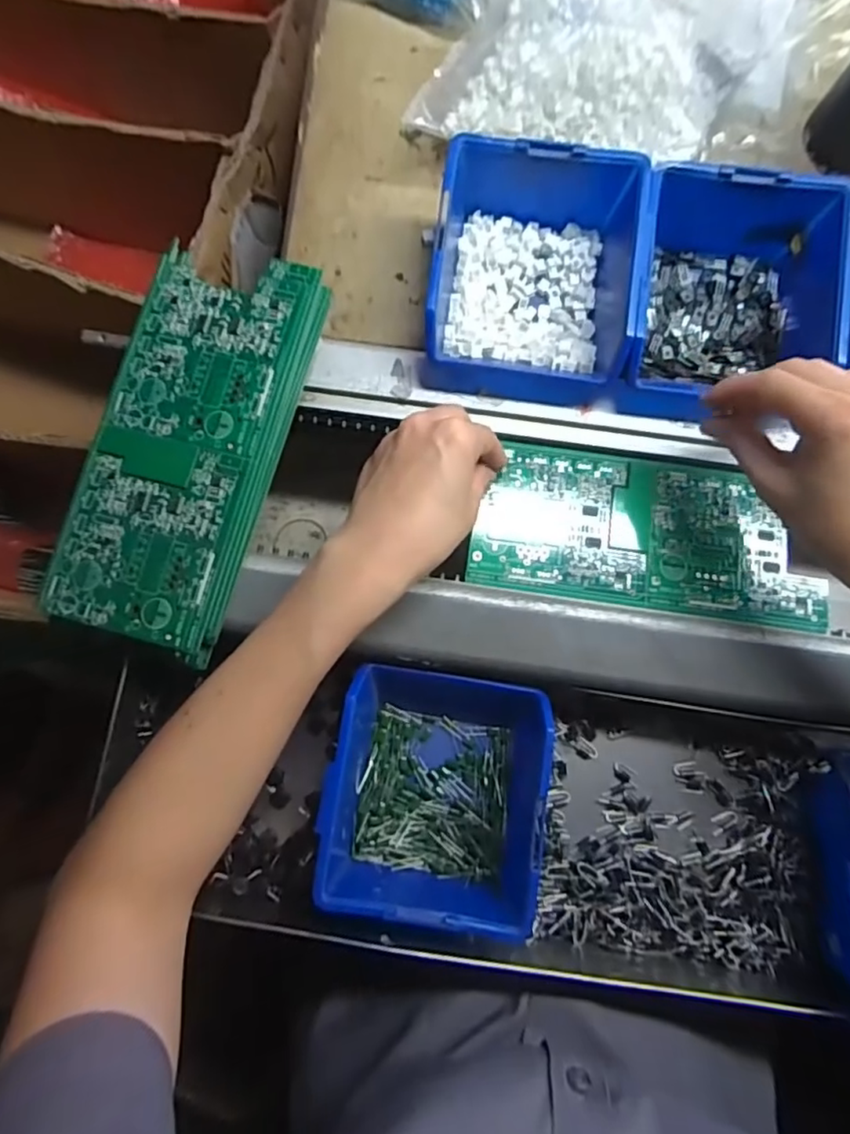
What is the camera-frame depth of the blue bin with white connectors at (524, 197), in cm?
37.7
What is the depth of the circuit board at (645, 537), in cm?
37.7
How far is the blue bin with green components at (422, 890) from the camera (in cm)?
36.4
